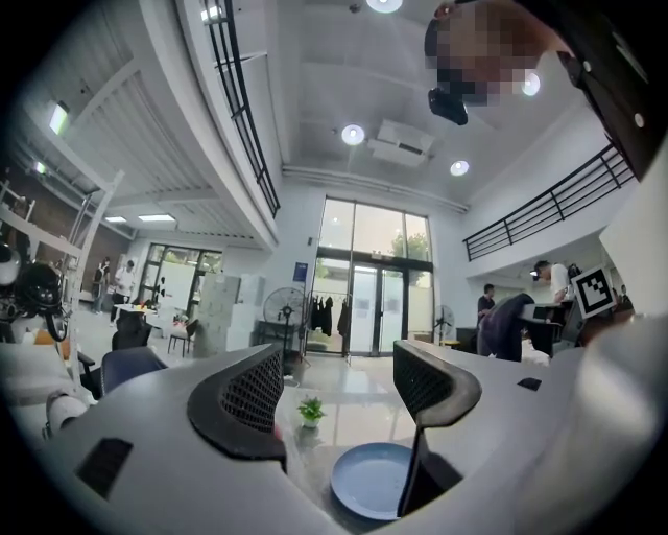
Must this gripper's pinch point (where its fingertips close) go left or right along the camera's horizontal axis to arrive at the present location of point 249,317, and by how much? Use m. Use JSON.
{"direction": "left", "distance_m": 1.837}

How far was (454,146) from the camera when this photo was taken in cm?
345.1

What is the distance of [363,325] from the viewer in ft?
12.71

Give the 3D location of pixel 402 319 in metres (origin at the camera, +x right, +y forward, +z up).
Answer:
(1.717, 4.028, -1.511)

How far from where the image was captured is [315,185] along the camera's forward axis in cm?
456.6

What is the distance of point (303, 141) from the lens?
13.317 feet

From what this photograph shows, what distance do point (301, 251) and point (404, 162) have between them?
3.85 metres

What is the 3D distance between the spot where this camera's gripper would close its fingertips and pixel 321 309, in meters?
3.47

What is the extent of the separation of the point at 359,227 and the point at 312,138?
311.4 centimetres

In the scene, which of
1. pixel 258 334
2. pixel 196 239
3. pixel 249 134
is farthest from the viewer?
pixel 196 239

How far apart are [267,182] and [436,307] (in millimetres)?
5561

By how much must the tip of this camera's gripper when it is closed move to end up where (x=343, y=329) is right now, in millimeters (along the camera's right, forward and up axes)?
(75, 3164, -1373)

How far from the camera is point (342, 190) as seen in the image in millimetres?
4594

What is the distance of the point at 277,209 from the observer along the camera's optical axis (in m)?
4.03

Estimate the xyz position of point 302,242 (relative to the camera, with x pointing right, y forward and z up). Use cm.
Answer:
(-98.0, 395.6, 56.0)

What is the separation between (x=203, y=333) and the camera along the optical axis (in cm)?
255.9

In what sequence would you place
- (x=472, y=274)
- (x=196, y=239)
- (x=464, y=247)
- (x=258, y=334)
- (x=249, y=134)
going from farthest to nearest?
(x=464, y=247) > (x=472, y=274) > (x=196, y=239) > (x=258, y=334) > (x=249, y=134)

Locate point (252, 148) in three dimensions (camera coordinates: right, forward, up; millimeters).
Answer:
(-1495, 2096, 1967)

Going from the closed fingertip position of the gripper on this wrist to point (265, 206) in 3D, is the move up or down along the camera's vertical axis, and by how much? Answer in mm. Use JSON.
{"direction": "up", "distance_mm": 1107}

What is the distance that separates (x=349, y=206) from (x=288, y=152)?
94.47 inches

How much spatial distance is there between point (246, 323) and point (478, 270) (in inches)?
245.57

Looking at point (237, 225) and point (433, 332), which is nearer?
point (237, 225)

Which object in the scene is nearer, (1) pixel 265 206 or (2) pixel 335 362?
(1) pixel 265 206

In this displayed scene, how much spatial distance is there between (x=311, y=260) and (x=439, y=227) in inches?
173.90

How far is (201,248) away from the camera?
361.3 cm

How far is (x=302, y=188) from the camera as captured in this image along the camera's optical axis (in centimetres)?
443.3

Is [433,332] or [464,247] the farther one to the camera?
[464,247]
